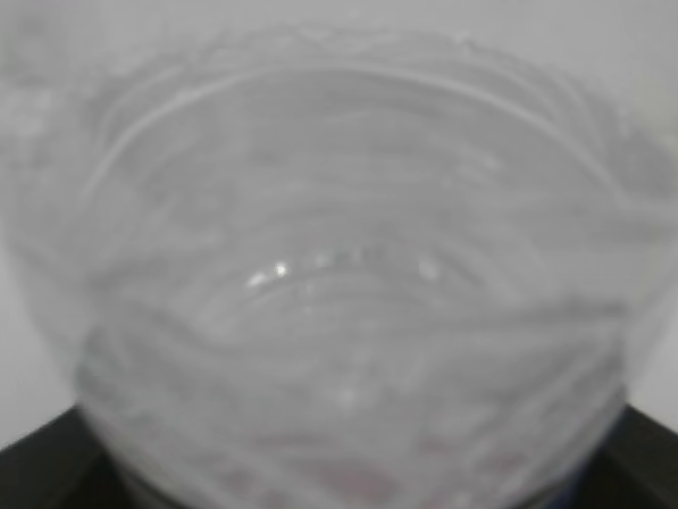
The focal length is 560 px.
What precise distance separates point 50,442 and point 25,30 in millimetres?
379

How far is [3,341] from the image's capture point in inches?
8.68

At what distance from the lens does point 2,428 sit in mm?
193

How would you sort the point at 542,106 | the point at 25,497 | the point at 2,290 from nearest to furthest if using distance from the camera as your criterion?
1. the point at 25,497
2. the point at 2,290
3. the point at 542,106

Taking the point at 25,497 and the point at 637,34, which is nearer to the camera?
the point at 25,497

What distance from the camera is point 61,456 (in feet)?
0.240

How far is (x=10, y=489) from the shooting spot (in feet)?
0.220

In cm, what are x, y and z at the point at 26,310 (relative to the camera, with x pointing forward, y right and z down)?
(23.2, -12.7, 2.3)

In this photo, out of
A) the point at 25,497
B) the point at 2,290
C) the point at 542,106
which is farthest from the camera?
the point at 542,106

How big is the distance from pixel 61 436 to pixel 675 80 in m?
0.376

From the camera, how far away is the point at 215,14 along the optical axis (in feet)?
1.160

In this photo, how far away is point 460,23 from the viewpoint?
0.333 m

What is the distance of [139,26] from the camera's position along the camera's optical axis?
1.196 ft

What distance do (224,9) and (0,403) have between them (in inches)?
10.26

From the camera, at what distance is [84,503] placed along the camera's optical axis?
7.0 cm

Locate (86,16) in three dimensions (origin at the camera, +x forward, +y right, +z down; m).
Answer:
(0.361, -0.164, -0.155)

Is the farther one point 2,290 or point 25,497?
point 2,290

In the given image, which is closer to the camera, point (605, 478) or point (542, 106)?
point (605, 478)

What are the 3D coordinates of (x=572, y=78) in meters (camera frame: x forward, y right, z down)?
(0.342, 0.146, -0.109)

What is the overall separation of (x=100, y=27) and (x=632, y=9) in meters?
0.328

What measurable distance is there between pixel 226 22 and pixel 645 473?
35.4 cm

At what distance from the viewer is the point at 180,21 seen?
1.178 feet

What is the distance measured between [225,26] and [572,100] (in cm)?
22.4
